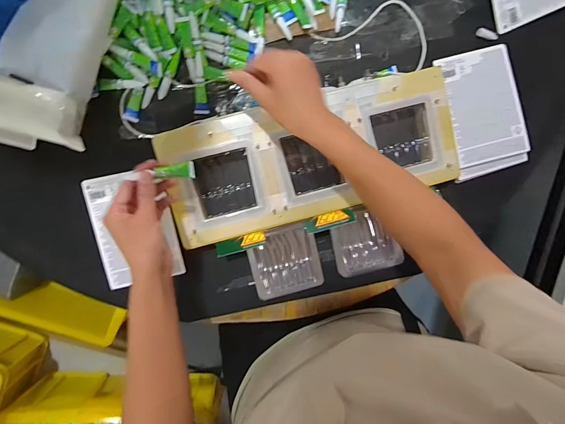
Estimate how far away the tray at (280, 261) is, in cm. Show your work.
Edges: (251, 270), (318, 252)
Actual span ≈ 10.7 cm
Span in pixels = √((318 − 251)² + (270 − 252)²) = 69 px
Focal length ≈ 320 px
Distance = focal length × actual span ÷ span in pixels = 320 × 10.7 ÷ 69 = 49.6 cm
